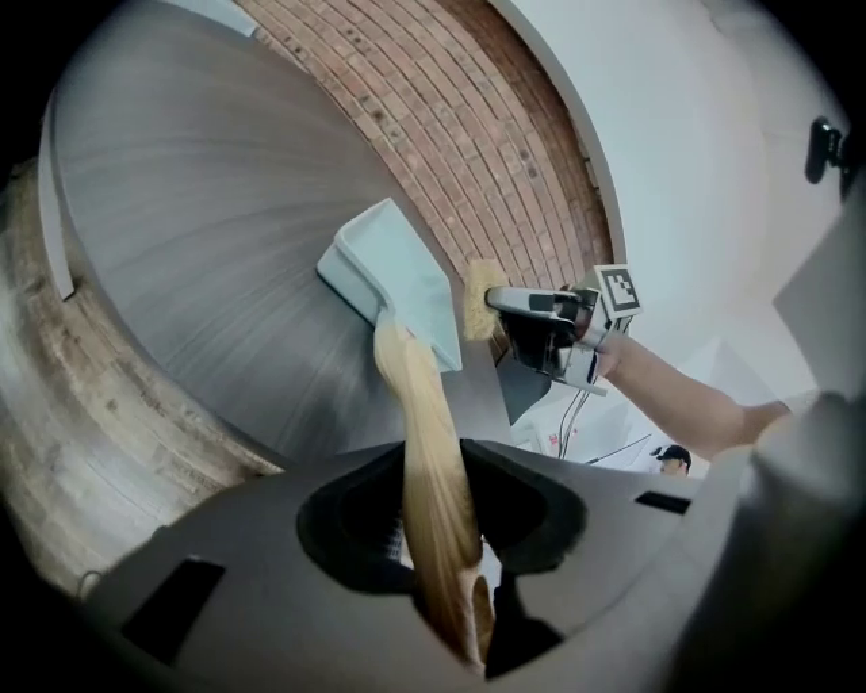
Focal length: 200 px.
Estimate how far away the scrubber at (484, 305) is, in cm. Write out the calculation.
Physical span ≈ 10.0 cm
Endpoints: (482, 339), (487, 258)
Span in pixels = √((487 - 482)² + (339 - 258)²) = 81 px
Depth = focal length · physical span / span in pixels = 200 · 10.0 / 81 = 24.7 cm
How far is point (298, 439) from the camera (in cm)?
7.5
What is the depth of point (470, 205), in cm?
65.6
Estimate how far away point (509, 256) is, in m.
0.772
